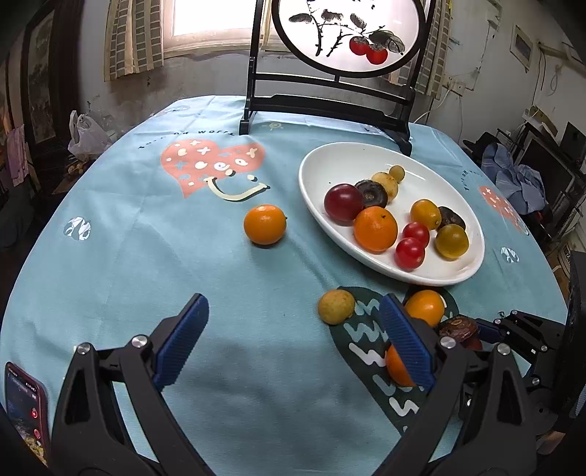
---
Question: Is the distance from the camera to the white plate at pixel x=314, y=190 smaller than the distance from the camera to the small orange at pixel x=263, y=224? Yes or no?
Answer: no

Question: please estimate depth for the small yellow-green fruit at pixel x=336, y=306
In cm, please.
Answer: ~15.6 centimeters

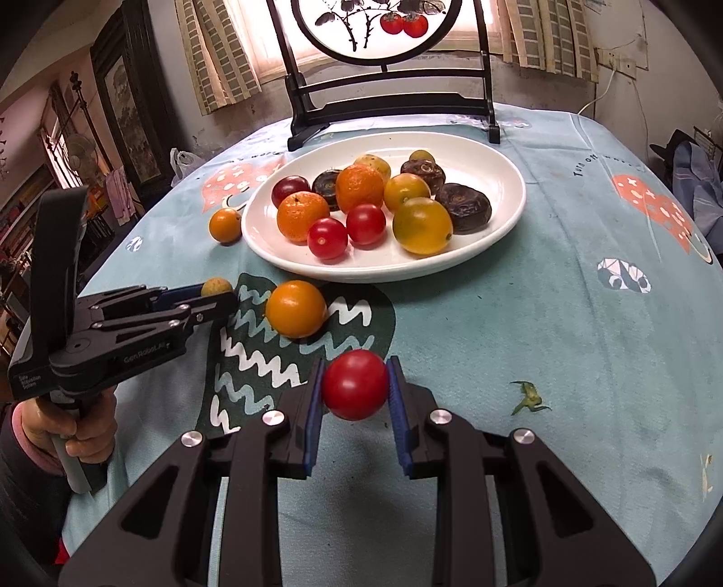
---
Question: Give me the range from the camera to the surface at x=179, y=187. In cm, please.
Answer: ~43.8 centimeters

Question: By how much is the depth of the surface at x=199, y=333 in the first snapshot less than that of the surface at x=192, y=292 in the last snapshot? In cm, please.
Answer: 9.5 centimeters

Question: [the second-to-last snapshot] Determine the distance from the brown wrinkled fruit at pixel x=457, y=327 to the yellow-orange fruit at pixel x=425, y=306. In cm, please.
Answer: ~4.0 centimeters

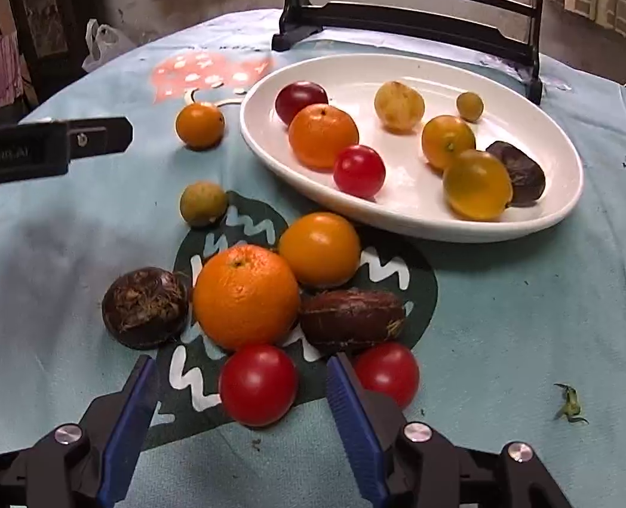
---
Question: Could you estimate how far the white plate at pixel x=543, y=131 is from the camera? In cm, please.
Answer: ~25.1 centimeters

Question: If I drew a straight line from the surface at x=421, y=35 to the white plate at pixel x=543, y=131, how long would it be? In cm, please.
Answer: ~26.6 centimeters

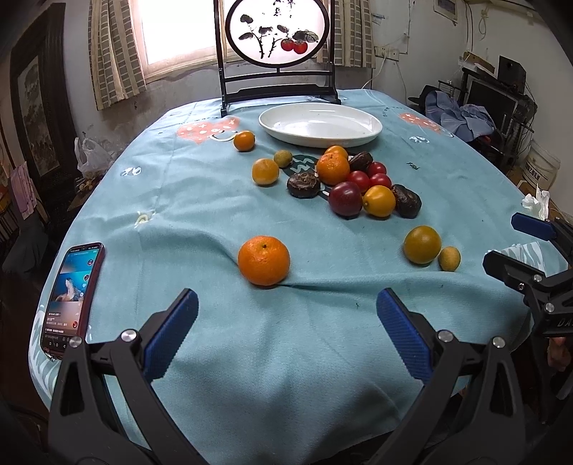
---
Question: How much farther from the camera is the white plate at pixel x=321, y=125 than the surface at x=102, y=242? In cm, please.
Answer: ~22.1 centimeters

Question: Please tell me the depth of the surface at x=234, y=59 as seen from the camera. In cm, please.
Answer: ~93.3 centimeters

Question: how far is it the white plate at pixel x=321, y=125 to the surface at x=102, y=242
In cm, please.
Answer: ~46.6 centimeters

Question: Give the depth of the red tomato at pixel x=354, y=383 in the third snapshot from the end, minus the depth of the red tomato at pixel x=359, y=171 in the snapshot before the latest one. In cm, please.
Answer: -9.3 centimeters

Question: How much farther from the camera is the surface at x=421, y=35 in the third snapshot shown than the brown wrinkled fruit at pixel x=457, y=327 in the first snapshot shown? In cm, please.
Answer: 28.8 centimeters

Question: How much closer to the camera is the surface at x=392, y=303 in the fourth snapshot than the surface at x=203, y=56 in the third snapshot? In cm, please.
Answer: 31.9 centimeters

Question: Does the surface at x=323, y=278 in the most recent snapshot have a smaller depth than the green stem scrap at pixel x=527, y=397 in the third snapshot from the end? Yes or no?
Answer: no

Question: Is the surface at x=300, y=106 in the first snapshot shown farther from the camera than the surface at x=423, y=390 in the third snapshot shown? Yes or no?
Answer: yes

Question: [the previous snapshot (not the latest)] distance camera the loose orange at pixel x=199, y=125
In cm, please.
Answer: ~25.8 centimeters

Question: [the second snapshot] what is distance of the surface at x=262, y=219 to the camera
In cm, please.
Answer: ~24.2 centimeters

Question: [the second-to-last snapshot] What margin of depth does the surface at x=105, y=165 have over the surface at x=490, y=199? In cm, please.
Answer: ~8.3 centimeters

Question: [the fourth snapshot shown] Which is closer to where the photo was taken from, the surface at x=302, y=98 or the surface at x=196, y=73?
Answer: the surface at x=302, y=98

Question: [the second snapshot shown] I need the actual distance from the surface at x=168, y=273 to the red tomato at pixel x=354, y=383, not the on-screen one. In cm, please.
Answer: ~27.5 centimeters

